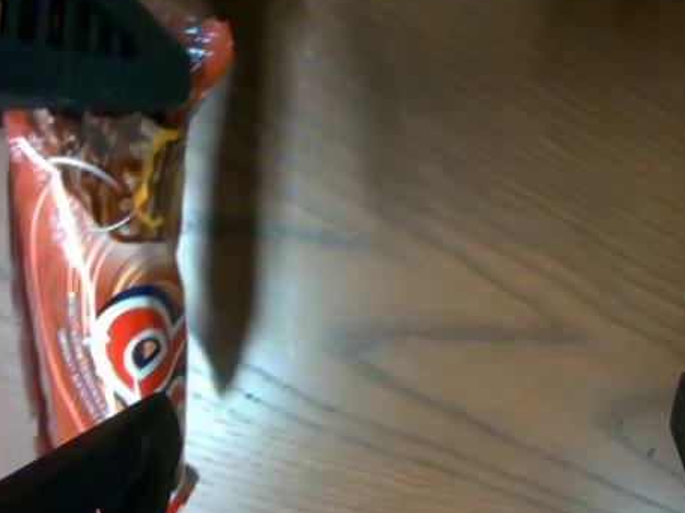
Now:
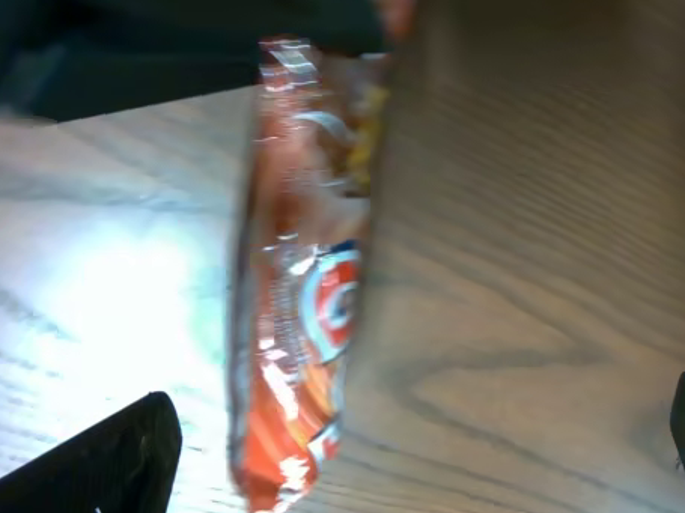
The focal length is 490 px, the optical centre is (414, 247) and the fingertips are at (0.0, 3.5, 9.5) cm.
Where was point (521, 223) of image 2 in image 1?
[493, 188]
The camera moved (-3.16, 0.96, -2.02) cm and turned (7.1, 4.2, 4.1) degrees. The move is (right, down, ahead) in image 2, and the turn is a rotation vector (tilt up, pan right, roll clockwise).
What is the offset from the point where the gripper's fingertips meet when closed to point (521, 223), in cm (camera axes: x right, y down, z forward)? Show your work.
Match in image 1: (493, 188)
Lens distortion: small
With the camera's turn undone = (493, 188) rotated by (-7.1, -4.2, -4.1) degrees = (454, 245)
Parallax in x = 454 - 521 = -67 px
Pixels from centre = 454 - 414 = 40 px
Depth = (focal length * move right - pixels from centre * move ahead) / parallax = (490 * (-3.16) - 40 * (-2.02)) / (-67) = (-1548.4 - (-80.8)) / (-67) = -1467.6 / (-67) = 21.9 cm
Right of the camera = (x - centre x) * depth / focal length = (521 - 414) * 21.9 / 490 = 4.8 cm
Down from the camera = (y - centre y) * depth / focal length = (223 - 247) * 21.9 / 490 = -1.1 cm
Offset = (right, down, depth) - fingertips = (4.8, -1.1, 21.9) - (0.0, 3.5, 9.5) = (4.8, -4.6, 12.4) cm
Between the fingers? no
